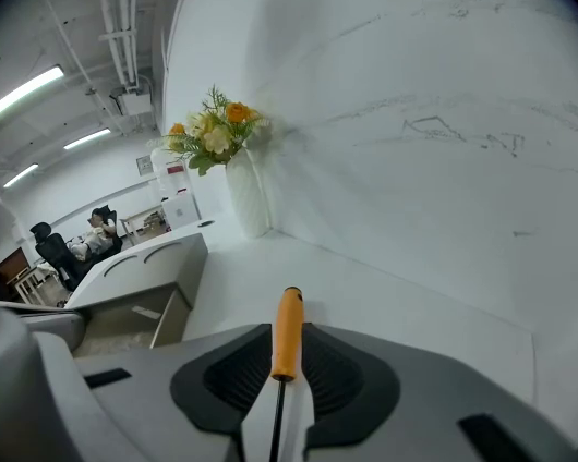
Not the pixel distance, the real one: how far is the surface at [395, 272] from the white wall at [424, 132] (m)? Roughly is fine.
I'd say 0.17 meters.
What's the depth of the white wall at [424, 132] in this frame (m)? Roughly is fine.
It's about 0.12 meters away.
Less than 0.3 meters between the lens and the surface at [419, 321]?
Yep
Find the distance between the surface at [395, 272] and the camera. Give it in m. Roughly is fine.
0.20 meters or so.
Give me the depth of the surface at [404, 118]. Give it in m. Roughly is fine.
0.13 meters or so.
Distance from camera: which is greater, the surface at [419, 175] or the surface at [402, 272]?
It's the surface at [402, 272].
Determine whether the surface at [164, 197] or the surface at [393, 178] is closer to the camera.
Closer: the surface at [393, 178]
